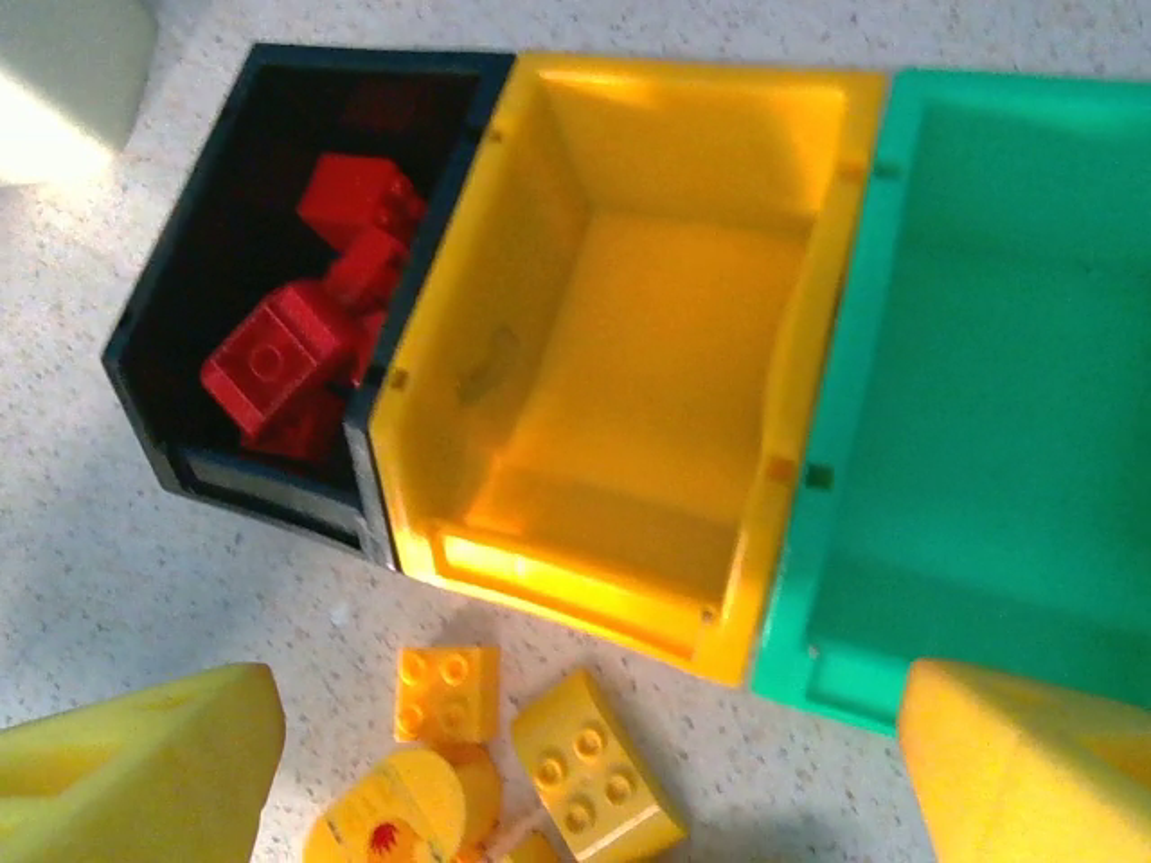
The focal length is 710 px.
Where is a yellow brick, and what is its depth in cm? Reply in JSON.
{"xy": [608, 808], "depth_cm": 21.9}
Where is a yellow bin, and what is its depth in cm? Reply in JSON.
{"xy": [588, 421], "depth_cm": 27.5}
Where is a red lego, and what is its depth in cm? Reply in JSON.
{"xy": [297, 340], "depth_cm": 26.5}
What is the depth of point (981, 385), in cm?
24.0
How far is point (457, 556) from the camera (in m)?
0.234
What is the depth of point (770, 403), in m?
0.183
